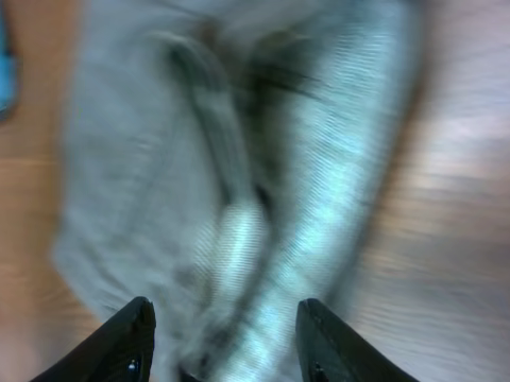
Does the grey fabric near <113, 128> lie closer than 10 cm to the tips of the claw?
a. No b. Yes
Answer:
a.
